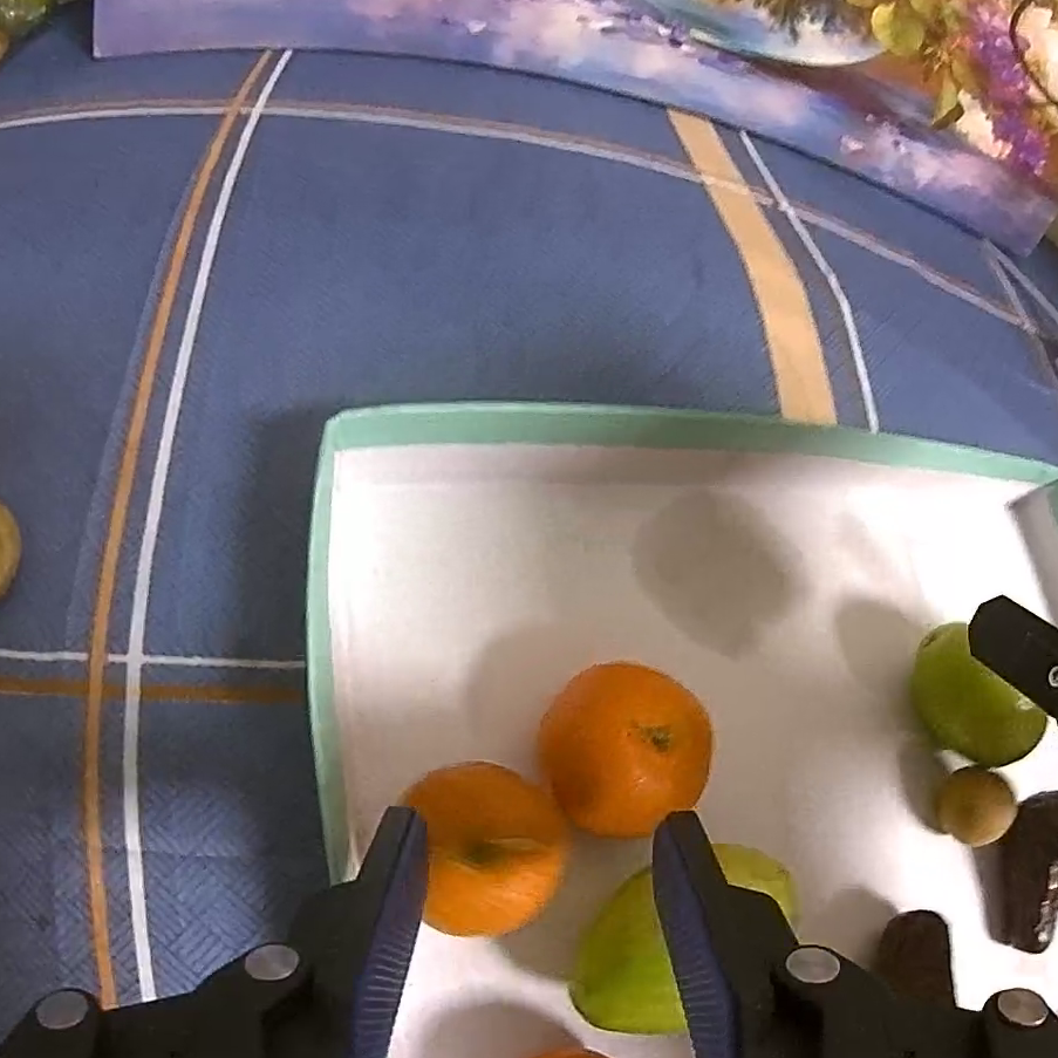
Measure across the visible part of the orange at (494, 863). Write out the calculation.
True size ≈ 3.4 cm
Opposite edges: (476, 762), (507, 931)
Apparent size = √((507 − 476)² + (931 − 762)²) = 172 px
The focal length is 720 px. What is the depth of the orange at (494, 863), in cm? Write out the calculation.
Distance = focal length × true size / apparent size = 720 × 3.4 / 172 = 14.2 cm
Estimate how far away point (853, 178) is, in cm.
32.5
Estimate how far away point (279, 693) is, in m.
0.16
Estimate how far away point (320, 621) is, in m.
0.14
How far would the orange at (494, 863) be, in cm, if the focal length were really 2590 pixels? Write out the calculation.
Distance = focal length × true size / apparent size = 2590 × 3.4 / 172 = 51.2 cm
